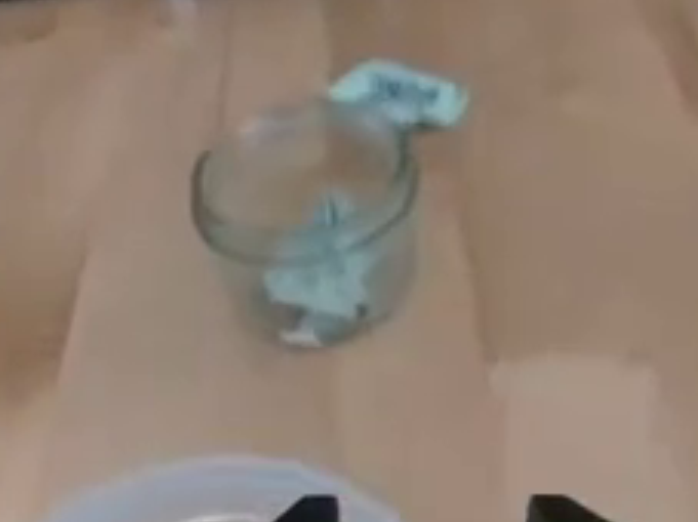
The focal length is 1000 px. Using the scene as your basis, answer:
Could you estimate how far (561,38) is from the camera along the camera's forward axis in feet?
1.468

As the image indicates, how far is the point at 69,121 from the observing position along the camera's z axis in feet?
1.482

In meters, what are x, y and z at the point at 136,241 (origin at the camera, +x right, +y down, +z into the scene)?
(-0.082, -0.007, 0.382)

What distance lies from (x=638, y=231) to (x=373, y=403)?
114 millimetres

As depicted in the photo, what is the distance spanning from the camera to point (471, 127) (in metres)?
0.406

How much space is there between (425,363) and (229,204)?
80 mm

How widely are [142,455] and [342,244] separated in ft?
0.293

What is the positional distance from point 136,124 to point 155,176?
41 mm

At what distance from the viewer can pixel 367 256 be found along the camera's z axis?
0.311m

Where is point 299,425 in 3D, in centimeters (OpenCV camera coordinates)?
(-1.6, 5.1, 30.2)

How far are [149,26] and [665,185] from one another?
0.273 meters

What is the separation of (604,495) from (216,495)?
0.360 feet

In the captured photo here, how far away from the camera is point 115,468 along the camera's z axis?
0.299m

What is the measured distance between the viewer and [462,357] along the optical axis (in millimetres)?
315

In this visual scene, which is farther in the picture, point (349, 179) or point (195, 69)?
point (195, 69)

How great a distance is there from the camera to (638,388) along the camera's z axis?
0.297 m

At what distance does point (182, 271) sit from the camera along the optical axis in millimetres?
364

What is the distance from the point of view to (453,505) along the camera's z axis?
0.901ft

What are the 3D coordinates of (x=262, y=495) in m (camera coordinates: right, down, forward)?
(-0.020, 0.055, 0.226)
